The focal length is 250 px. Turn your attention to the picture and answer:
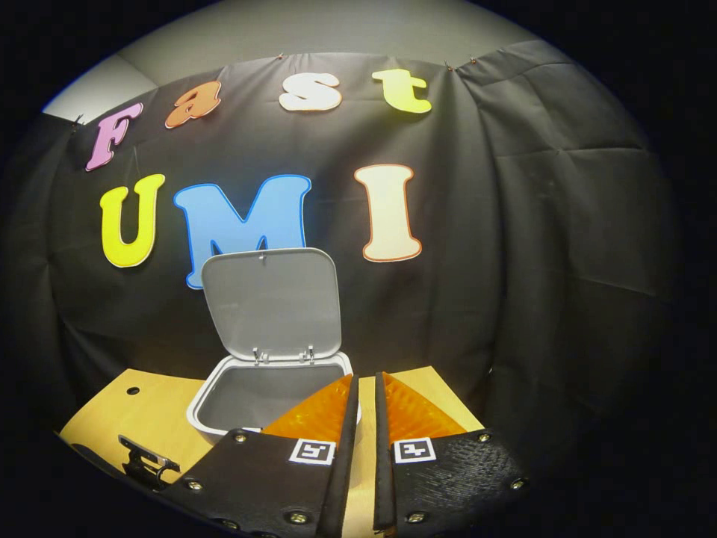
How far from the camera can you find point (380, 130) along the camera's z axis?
2.073 ft

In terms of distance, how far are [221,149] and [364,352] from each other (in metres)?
0.788

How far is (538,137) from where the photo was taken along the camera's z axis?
1.636ft

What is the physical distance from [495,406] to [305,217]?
989 mm

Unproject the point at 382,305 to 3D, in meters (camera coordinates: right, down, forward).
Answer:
(0.069, 0.120, 0.674)

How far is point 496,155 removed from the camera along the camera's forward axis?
67.1 cm

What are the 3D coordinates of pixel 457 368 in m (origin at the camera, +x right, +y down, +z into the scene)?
(0.351, 0.405, 0.737)

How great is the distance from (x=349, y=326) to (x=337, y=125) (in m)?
0.676

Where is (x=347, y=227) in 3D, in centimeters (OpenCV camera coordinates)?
(-2.9, -12.5, 62.7)

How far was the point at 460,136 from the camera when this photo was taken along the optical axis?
0.679 metres

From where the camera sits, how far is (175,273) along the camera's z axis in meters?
0.516

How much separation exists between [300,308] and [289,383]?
16.0 cm

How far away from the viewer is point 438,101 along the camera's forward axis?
0.662 meters

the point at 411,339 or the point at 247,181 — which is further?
the point at 411,339

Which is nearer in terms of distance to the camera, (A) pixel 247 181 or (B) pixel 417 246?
(A) pixel 247 181

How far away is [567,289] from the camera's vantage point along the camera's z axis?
19.17 inches

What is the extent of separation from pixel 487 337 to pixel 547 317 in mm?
245

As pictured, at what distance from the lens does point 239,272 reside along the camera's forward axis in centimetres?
30.2

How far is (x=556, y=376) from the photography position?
47.7cm

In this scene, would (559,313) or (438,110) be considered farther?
(438,110)

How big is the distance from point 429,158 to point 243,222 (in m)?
0.588
